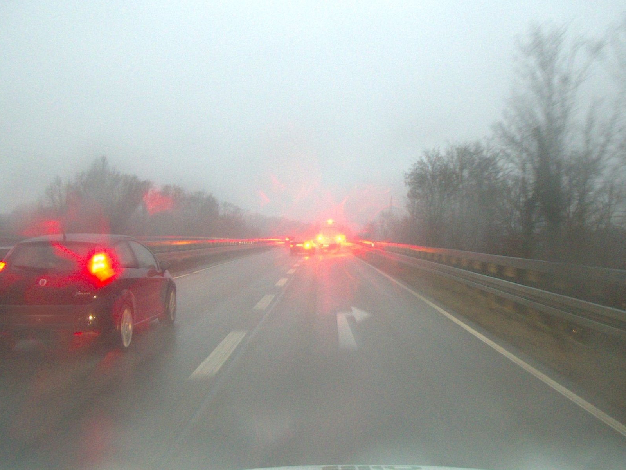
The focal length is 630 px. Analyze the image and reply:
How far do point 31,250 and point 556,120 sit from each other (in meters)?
17.4

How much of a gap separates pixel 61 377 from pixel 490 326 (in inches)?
266

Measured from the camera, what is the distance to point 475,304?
13932mm

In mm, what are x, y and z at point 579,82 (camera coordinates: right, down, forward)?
(8455, -4615, 19671)

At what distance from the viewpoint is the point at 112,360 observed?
711cm

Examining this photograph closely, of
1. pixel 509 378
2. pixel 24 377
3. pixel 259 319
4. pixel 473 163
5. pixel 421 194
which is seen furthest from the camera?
pixel 421 194

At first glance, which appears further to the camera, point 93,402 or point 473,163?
point 473,163

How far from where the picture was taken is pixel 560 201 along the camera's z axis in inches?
780

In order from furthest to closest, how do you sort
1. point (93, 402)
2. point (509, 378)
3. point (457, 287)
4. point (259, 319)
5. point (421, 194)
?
point (421, 194), point (457, 287), point (259, 319), point (509, 378), point (93, 402)

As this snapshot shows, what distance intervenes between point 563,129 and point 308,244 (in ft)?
99.7

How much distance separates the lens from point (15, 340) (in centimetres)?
631

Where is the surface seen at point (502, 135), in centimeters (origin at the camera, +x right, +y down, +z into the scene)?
(678, -338, 2226)

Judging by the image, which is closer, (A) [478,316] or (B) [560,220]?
(A) [478,316]

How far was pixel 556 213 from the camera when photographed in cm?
1971

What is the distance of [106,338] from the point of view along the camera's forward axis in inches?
277

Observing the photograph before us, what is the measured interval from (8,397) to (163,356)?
6.15 feet

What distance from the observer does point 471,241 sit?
32.7 m

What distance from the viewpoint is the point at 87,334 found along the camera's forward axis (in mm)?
6757

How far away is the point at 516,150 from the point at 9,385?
1906 cm

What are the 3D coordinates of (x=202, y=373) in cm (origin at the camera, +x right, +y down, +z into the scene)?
(-121, 144, 700)

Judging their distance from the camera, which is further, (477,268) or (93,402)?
(477,268)

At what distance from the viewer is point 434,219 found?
4131 centimetres

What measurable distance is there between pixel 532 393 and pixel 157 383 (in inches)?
153
